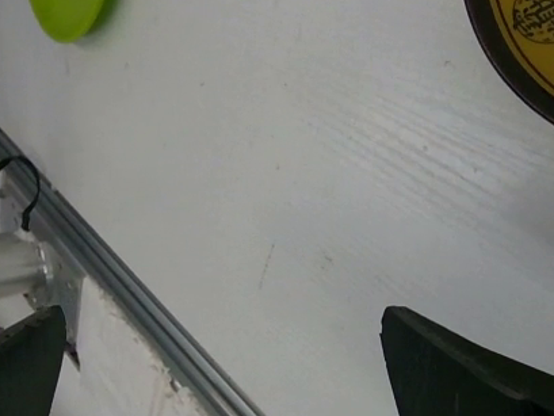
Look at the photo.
What's the distance to point (264, 27) from the camera position? Answer in a sentence. -> In camera coordinates, point (264, 27) has a depth of 10.7 inches.
Would you say point (119, 156) is behind point (282, 119), depth-wise, from the camera's view? -> yep
Find the depth of point (193, 161). Answer in a sentence. -> The estimated depth of point (193, 161) from the camera is 12.9 inches.
